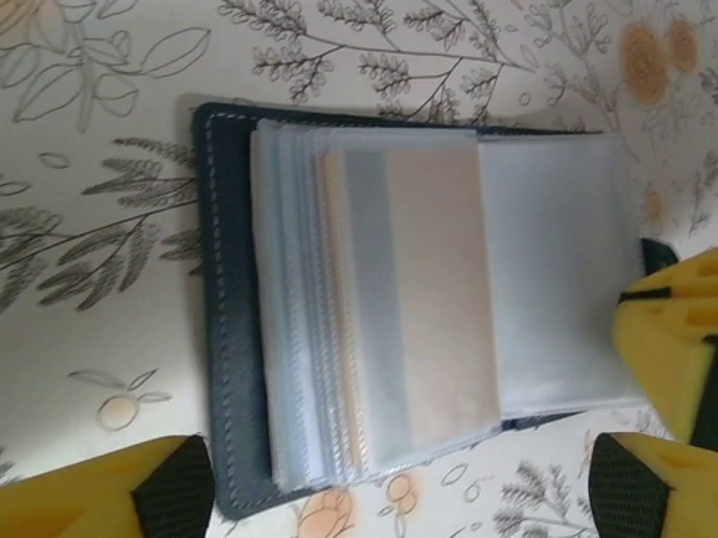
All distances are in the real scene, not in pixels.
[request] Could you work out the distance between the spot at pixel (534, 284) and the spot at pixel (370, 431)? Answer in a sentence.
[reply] The distance of the spot at pixel (534, 284) from the spot at pixel (370, 431) is about 7.9 centimeters.
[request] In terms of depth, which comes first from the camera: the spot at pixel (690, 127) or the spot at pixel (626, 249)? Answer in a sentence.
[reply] Out of the spot at pixel (690, 127) and the spot at pixel (626, 249), closest to the camera is the spot at pixel (626, 249).
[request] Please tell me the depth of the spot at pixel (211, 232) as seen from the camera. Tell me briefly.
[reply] The depth of the spot at pixel (211, 232) is 14.2 centimeters.
